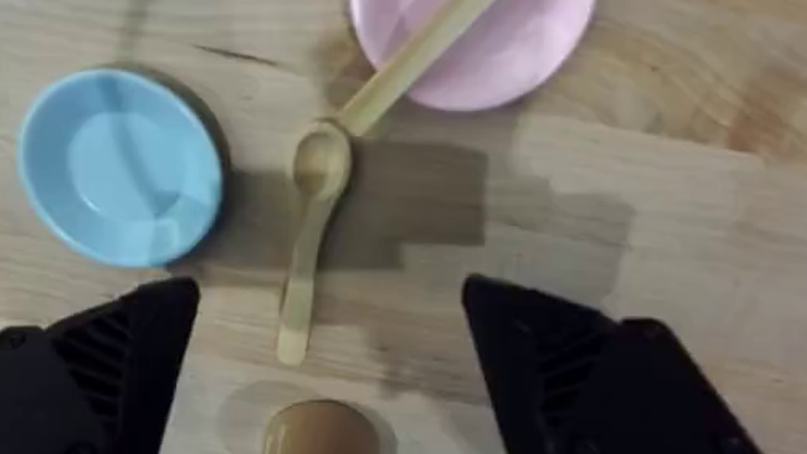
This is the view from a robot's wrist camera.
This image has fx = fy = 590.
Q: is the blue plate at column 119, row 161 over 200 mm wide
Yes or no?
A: no
